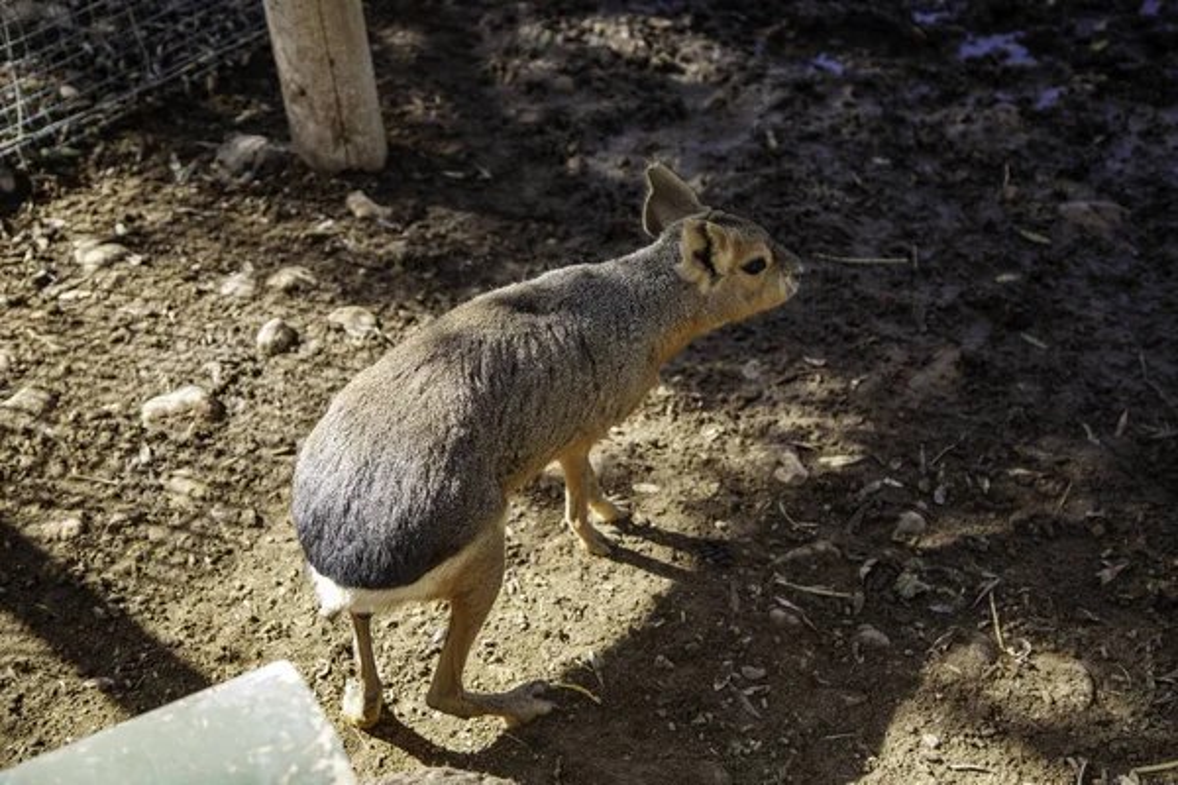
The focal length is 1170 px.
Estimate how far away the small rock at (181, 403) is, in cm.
431.2
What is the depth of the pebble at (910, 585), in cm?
383.2
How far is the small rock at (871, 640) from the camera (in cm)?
367.4
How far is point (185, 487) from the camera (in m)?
4.066
